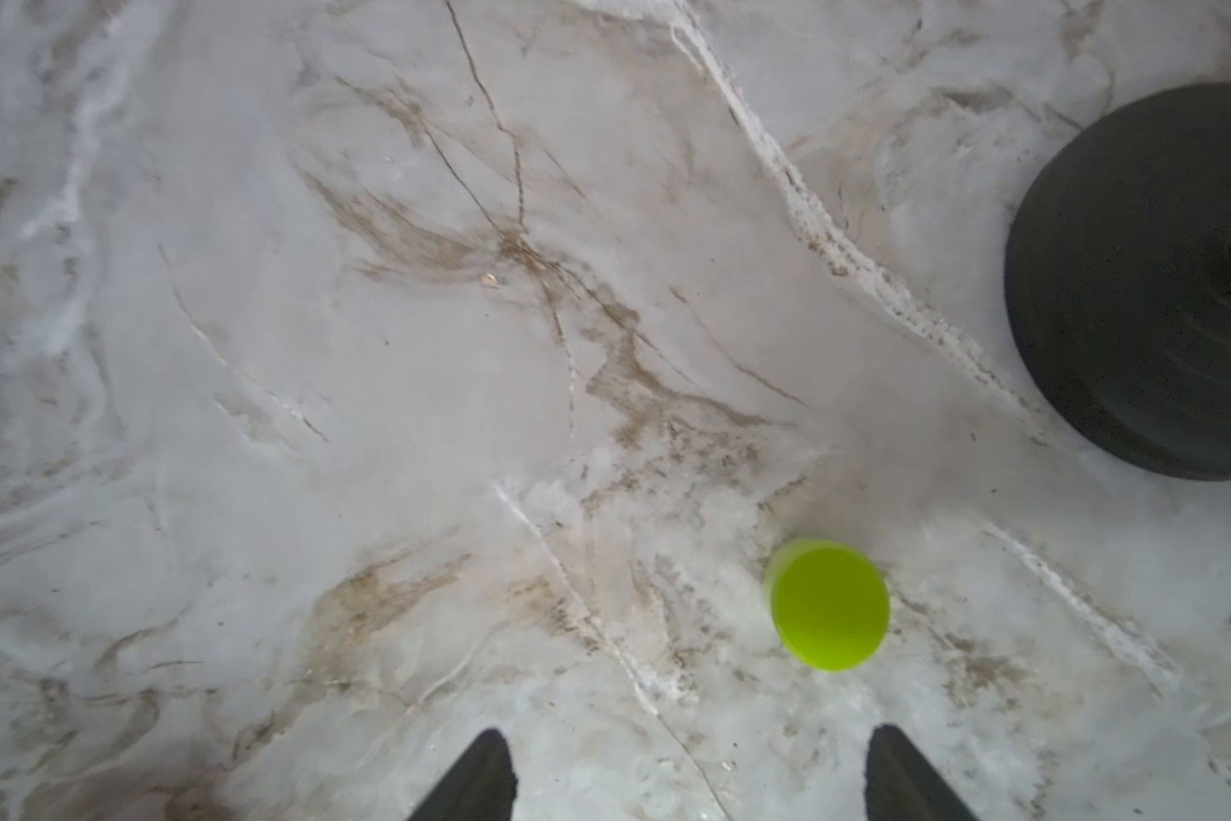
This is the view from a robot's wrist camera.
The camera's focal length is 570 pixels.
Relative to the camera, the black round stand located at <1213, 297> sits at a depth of 164 millimeters.
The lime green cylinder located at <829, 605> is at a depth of 145 millimeters.
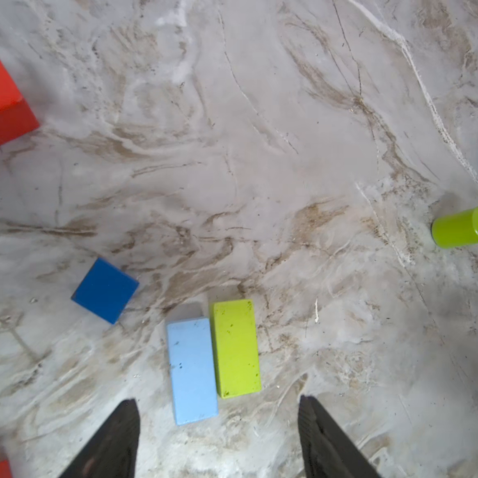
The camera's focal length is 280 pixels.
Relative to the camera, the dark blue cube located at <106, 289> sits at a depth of 174 millimeters.
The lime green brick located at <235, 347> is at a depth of 193 millimeters.
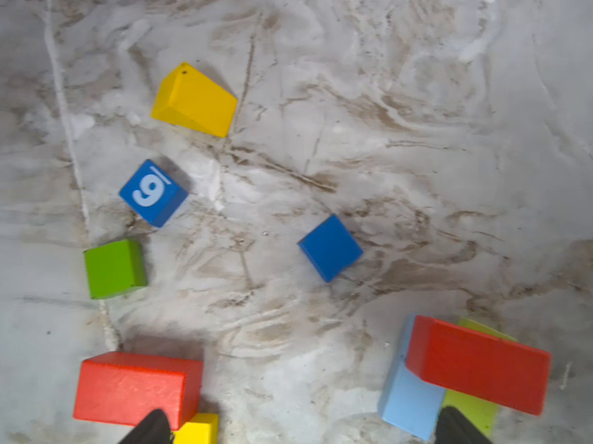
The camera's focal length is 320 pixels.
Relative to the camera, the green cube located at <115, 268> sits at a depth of 200 millimeters.
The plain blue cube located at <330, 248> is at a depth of 197 millimeters.
